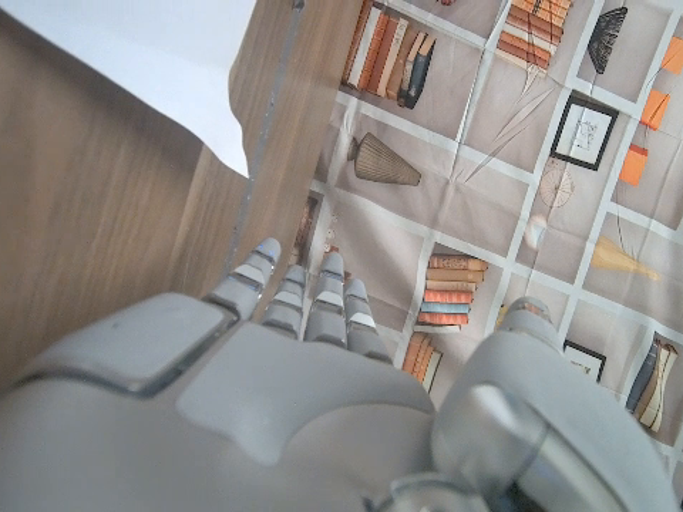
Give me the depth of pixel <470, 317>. 566 millimetres.
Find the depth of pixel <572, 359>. 560 millimetres.
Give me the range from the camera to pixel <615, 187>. 543 millimetres.
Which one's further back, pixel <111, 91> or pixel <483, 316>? Pixel <483, 316>.
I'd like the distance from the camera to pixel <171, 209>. 189 millimetres.
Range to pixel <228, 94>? 206 millimetres.
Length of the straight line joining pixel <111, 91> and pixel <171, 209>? 67 millimetres.
